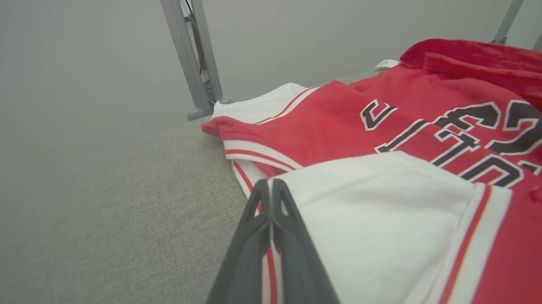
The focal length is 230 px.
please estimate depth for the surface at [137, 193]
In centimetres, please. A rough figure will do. 18 centimetres
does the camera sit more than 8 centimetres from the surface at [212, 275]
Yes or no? yes
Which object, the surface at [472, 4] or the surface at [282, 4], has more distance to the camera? the surface at [472, 4]
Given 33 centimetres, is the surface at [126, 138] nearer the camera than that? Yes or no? no
